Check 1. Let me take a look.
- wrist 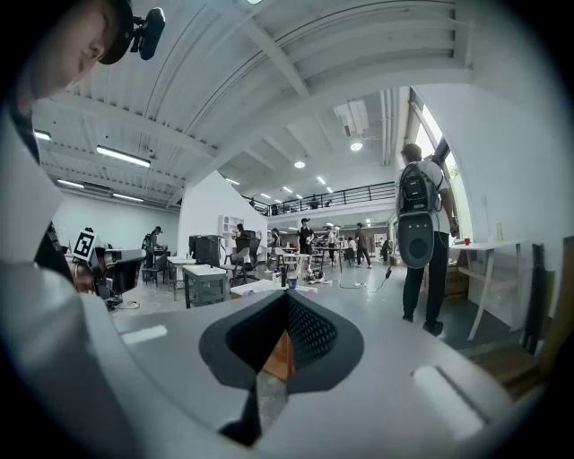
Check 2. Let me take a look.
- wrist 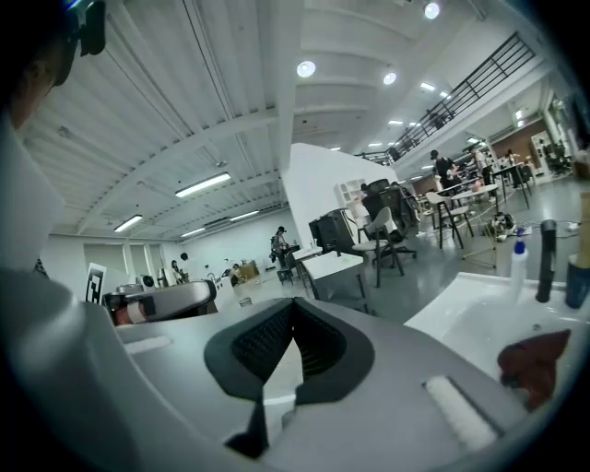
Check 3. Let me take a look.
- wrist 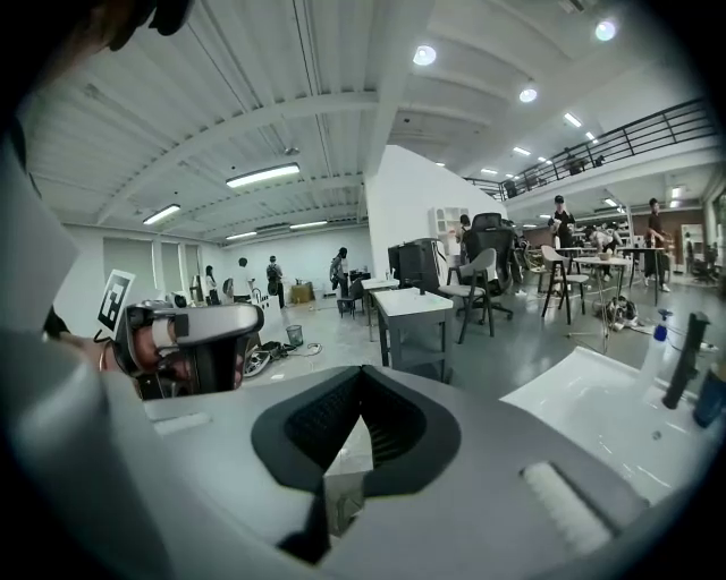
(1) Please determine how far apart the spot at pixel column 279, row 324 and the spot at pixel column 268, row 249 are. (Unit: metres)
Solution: 2.60
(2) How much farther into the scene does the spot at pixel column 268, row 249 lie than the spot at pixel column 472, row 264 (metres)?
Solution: 3.26
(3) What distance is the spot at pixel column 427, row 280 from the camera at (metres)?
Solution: 2.50
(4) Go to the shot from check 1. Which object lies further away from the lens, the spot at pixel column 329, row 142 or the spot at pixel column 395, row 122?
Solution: spot at pixel column 329, row 142
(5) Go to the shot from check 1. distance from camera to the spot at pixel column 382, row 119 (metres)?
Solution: 3.20
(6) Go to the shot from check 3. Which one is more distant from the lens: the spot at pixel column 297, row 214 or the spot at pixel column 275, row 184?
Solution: spot at pixel column 297, row 214
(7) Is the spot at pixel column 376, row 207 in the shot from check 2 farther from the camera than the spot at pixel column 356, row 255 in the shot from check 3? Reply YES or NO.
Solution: NO.
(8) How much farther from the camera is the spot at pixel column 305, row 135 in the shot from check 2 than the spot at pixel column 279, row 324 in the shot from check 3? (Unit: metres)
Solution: 2.97
